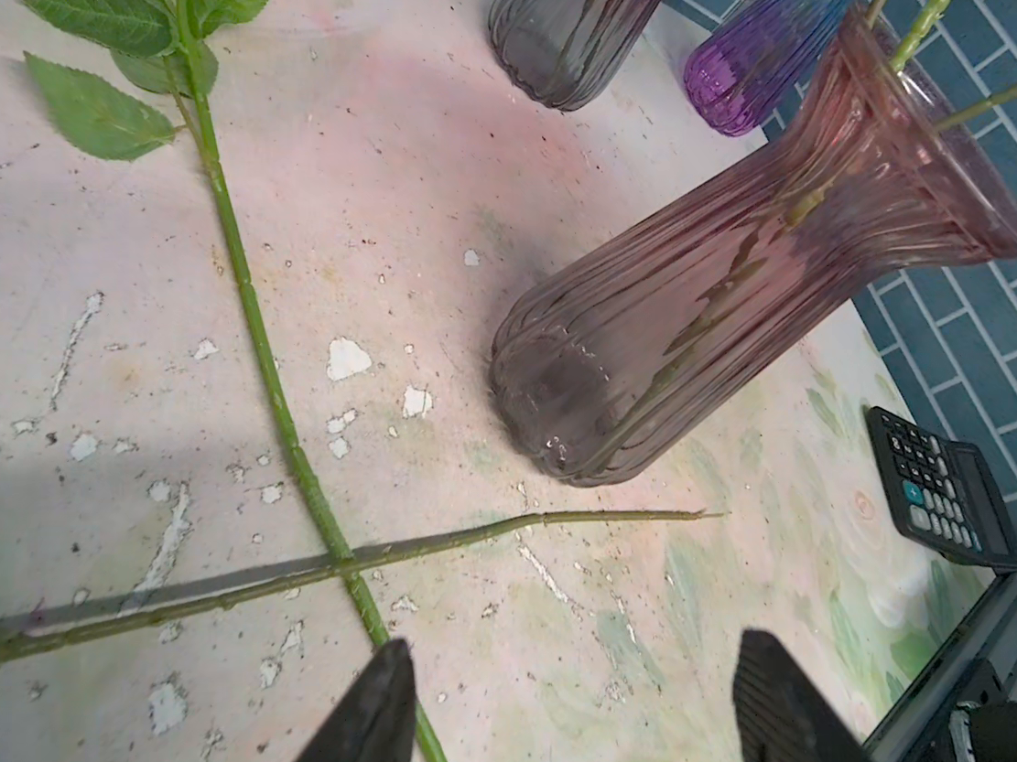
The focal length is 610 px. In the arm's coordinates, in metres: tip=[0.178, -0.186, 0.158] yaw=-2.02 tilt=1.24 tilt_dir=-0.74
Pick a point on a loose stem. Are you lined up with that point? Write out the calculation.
Loose stem: pixel (480, 536)
Going straight down, the gripper lands at: (242, 750)
Gap right in the image ~ 0.074 m
Gap up in the image ~ 0.076 m
Image right, in the arm's axes = (cos(yaw), sin(yaw)) = (cos(-2.02), sin(-2.02)) = (-0.434, -0.901)
Image up, in the arm's axes = (-sin(yaw), cos(yaw)) = (0.901, -0.434)
Move = gap right * image right + gap up * image up = 0.074 * (-0.434, -0.901) + 0.076 * (0.901, -0.434) = (0.036, -0.100) m
Goal = tip + move = (0.178, -0.186) + (0.036, -0.100) = (0.214, -0.286) m
Length of the move = sqrt(0.036**2 + (-0.100)**2) = 0.106 m
Lined up (within 0.02 m)? 0.106 >= 0.02, so no
